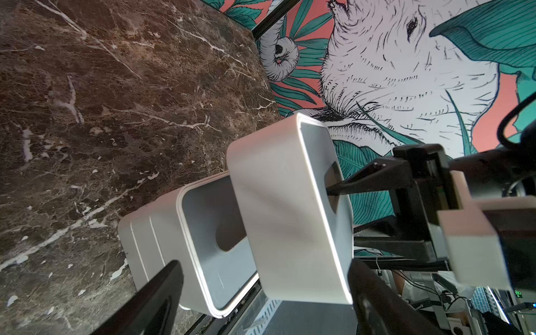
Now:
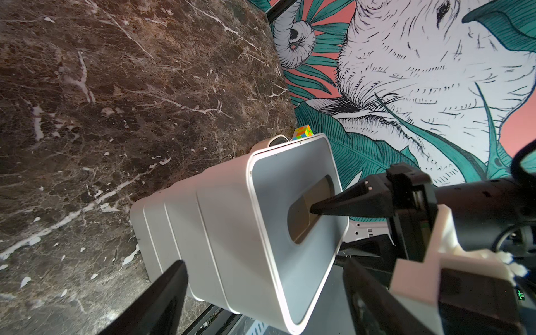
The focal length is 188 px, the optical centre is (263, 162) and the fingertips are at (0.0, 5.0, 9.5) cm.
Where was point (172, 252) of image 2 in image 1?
[158, 263]
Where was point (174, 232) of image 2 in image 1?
[159, 243]
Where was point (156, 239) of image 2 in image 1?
[142, 250]
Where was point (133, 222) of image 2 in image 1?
[121, 237]
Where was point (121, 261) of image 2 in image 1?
[109, 276]
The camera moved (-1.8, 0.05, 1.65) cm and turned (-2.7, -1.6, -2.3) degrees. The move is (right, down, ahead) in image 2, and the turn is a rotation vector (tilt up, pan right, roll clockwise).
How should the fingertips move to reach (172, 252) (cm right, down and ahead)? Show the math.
Same point in image 1: (158, 263)
Lens distortion: small
Without the rotation = (158, 263) rotated by (2.7, 1.6, 2.3) degrees = (163, 246)
Disparity in x = 163 - 172 = -9 px, too small to triangulate
Depth ~ 19.8 cm
Right of the camera ~ -9.5 cm
Down from the camera ~ 8.9 cm
From the fingertips = (right, down, depth) - fingertips = (-9.5, 8.9, 19.8) - (0.0, 5.0, 9.5) = (-9.5, 3.9, 10.3) cm
If I closed now, would that point be between the fingertips? no
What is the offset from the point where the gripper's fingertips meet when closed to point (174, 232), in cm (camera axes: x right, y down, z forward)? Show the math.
Same point in image 1: (159, 243)
Lens distortion: small
Without the rotation = (159, 243) rotated by (2.7, 1.6, 2.3) degrees = (165, 228)
Disparity in x = 165 - 174 = -9 px, too small to triangulate
Depth ~ 18.7 cm
Right of the camera ~ -8.8 cm
Down from the camera ~ 6.5 cm
From the fingertips = (right, down, depth) - fingertips = (-8.8, 6.5, 18.7) - (0.0, 5.0, 9.5) = (-8.8, 1.5, 9.2) cm
If I closed now, would that point be between the fingertips? no
